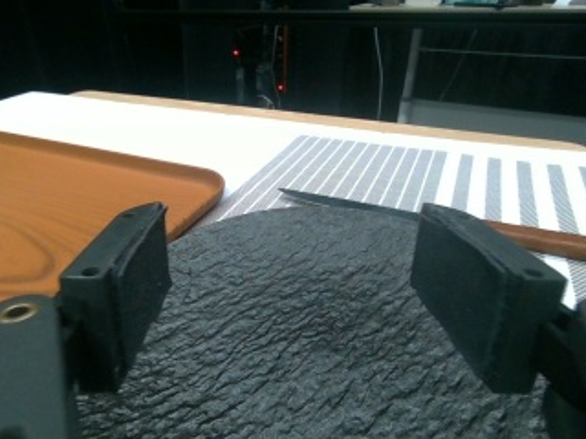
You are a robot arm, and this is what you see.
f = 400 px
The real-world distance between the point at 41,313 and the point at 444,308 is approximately 8 cm.
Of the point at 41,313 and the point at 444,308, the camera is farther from the point at 444,308.
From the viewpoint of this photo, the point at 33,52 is 109 cm away.
